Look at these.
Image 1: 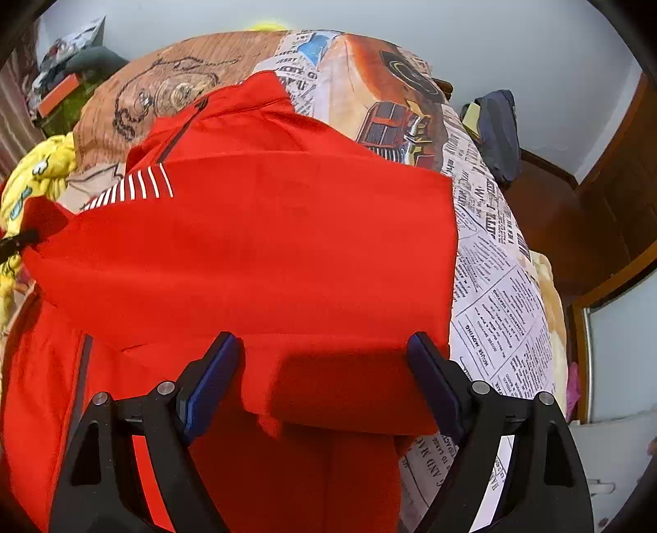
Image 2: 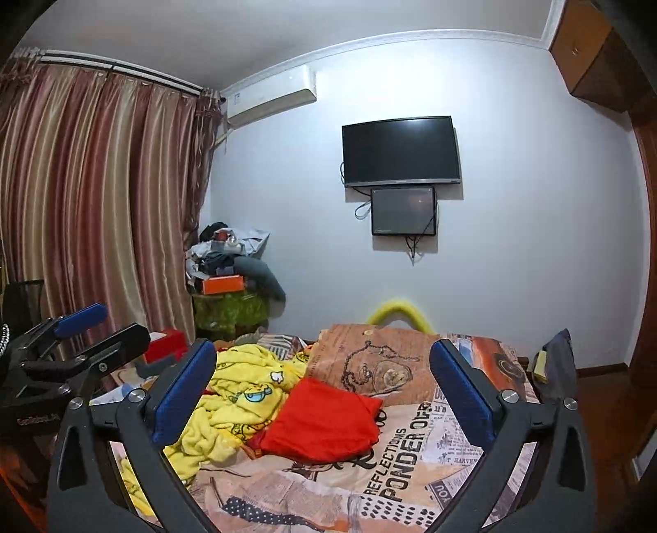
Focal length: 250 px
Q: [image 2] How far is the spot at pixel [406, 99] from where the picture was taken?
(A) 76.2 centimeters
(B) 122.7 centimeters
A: B
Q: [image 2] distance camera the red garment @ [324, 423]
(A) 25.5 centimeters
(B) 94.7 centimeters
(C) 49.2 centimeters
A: C
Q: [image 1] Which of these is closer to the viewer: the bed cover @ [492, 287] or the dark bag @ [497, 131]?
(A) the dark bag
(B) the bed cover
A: B
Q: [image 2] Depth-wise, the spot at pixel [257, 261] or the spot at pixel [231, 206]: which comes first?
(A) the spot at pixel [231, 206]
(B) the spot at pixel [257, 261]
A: B
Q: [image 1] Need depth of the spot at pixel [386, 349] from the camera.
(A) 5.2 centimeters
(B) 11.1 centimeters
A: B
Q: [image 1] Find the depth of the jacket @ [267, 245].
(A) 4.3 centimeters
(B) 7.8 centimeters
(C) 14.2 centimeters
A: C
